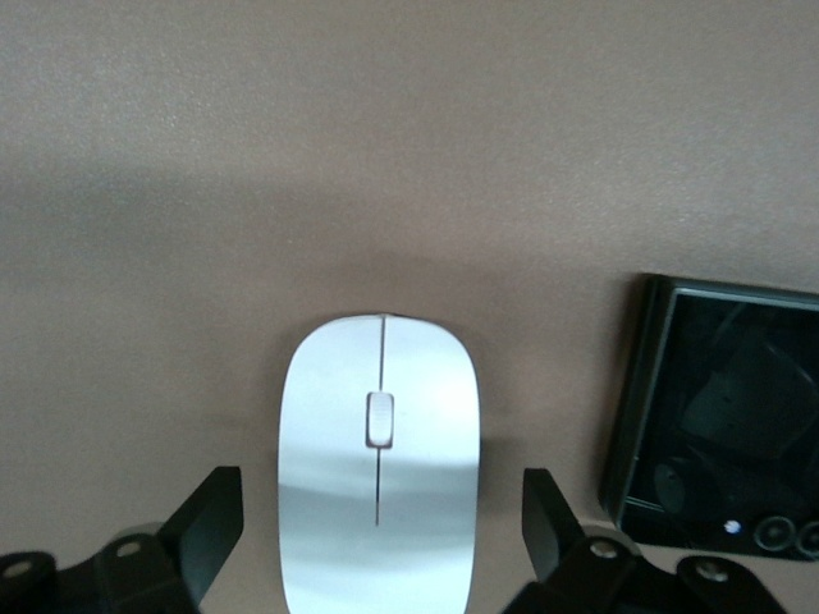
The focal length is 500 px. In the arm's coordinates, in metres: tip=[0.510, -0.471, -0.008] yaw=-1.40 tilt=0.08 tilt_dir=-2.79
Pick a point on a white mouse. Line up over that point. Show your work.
White mouse: pixel (379, 472)
Where the gripper would land: (382, 499)
Gap right in the picture ~ 0.001 m
Gap up in the picture ~ 0.022 m
Picture right, in the arm's axes = (cos(yaw), sin(yaw)) = (cos(-1.40), sin(-1.40)) = (0.170, -0.985)
Picture up, in the arm's axes = (-sin(yaw), cos(yaw)) = (0.985, 0.170)
Move = gap right * picture right + gap up * picture up = 0.001 * (0.170, -0.985) + 0.022 * (0.985, 0.170) = (0.022, 0.003) m
Target = tip + move = (0.510, -0.471) + (0.022, 0.003) = (0.532, -0.468) m
Length of the move = sqrt(0.022**2 + 0.003**2) = 0.022 m
Lined up before moving (within 0.02 m)? 0.022 >= 0.02, so no
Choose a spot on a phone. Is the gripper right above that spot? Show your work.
Phone: pixel (718, 422)
Where the gripper would land: (382, 499)
Gap right in the picture ~ 0.101 m
Gap up in the picture ~ 0.030 m
Picture right, in the arm's axes = (cos(yaw), sin(yaw)) = (cos(-1.40), sin(-1.40)) = (0.170, -0.985)
Picture up, in the arm's axes = (-sin(yaw), cos(yaw)) = (0.985, 0.170)
Move = gap right * picture right + gap up * picture up = 0.101 * (0.170, -0.985) + 0.030 * (0.985, 0.170) = (0.047, -0.094) m
Target = tip + move = (0.510, -0.471) + (0.047, -0.094) = (0.557, -0.565) m
Length of the move = sqrt(0.047**2 + (-0.094)**2) = 0.105 m
Lined up (within 0.02 m)? 0.105 >= 0.02, so no
